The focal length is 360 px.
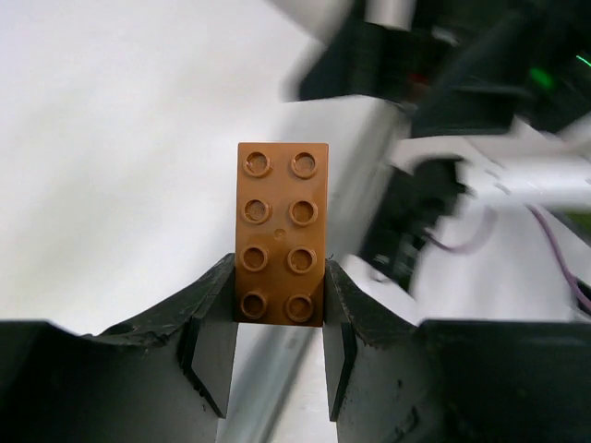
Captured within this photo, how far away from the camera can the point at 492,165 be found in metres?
0.466

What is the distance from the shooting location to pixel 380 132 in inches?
26.44

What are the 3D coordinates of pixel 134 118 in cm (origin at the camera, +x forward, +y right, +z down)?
(47.0, -21.0, -13.9)

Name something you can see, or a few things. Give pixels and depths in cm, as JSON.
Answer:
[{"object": "brown brick", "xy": [281, 213], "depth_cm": 12.5}]

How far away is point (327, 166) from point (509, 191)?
1.371ft

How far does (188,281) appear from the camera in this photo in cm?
42.9

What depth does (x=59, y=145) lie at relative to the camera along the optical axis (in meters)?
0.419

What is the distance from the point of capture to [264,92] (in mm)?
582

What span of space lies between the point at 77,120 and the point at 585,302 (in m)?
0.958

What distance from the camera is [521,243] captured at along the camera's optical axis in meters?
0.739

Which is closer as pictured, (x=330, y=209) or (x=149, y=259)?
(x=149, y=259)

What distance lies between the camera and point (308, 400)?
436 millimetres

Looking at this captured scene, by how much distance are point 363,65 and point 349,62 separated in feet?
0.053

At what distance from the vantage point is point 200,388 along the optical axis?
0.084 meters

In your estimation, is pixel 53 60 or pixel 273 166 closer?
pixel 273 166

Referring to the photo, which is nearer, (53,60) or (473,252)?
(53,60)

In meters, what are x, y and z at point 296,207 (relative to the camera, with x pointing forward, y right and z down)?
(0.126, 0.000, -0.006)

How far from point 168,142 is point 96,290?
8.17 inches
